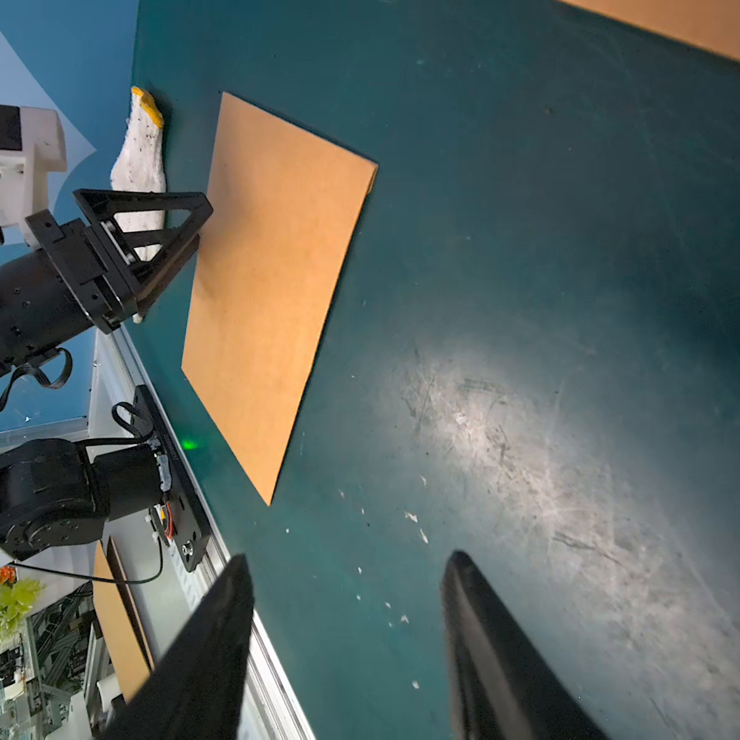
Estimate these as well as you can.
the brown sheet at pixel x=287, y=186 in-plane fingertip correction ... left by 3.6cm, up by 5.4cm
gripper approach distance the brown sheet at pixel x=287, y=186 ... 21.8cm
